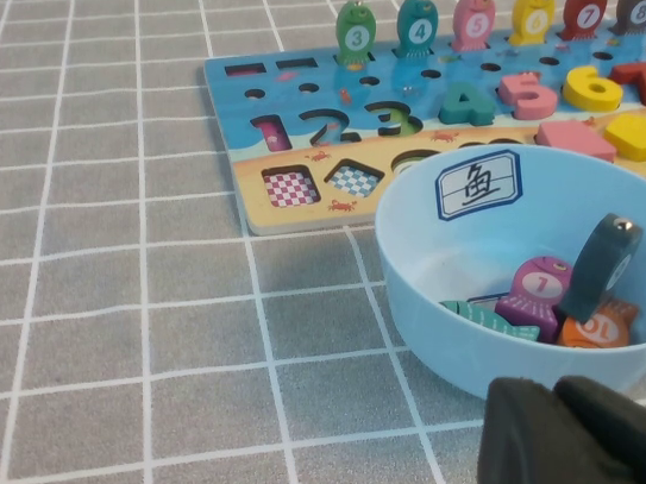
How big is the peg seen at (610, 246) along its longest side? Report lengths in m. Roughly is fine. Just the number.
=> 0.04
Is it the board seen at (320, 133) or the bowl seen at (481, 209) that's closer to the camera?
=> bowl
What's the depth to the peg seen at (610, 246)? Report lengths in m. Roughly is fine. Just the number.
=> 0.25
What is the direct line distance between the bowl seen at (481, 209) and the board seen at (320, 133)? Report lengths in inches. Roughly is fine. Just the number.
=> 4
